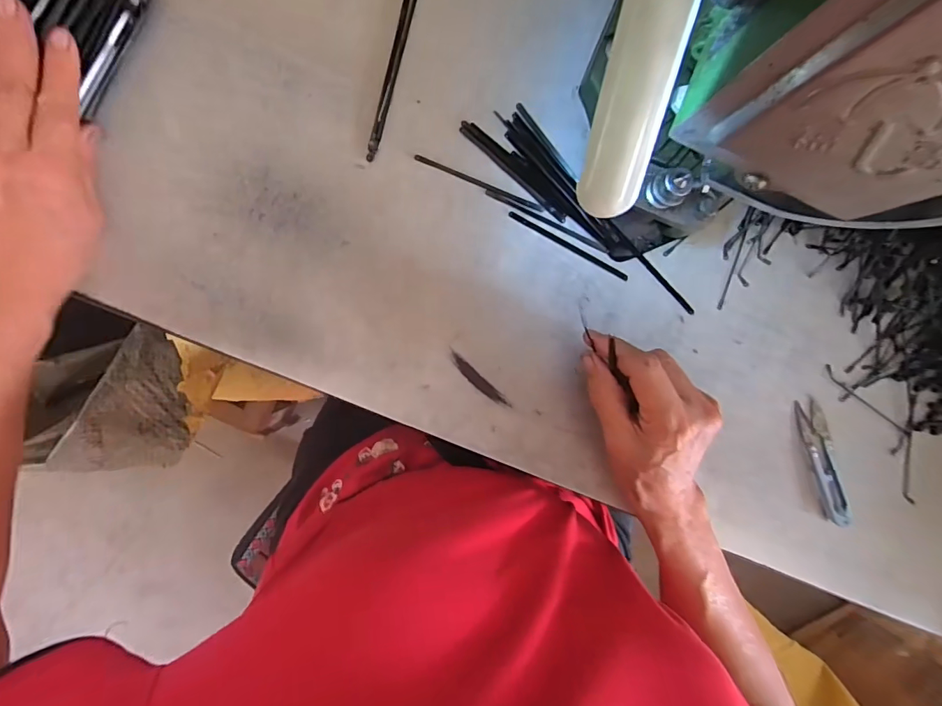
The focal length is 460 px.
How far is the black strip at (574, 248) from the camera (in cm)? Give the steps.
Endpoints: (508, 213), (627, 279)
True span ≈ 10.0 cm
Apparent span = sqrt((627 - 508)^2 + (279 - 213)^2) = 136 px
Distance = focal length * true span / apparent span = 460 * 10.0 / 136 = 33.8 cm
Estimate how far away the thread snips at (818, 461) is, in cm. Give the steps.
Endpoints: (808, 397), (845, 527)
True span ≈ 10.4 cm
Apparent span = sqrt((845 - 808)^2 + (527 - 397)^2) = 135 px
Distance = focal length * true span / apparent span = 460 * 10.4 / 135 = 35.4 cm
